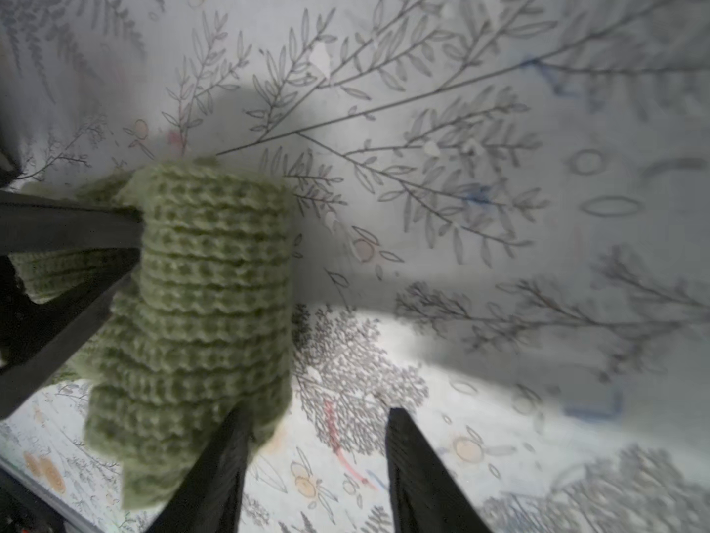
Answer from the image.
tool tip to the knit along axis: 9mm
the knit left-right offset: left by 37mm
Gripper-view vertical move to the knit: up
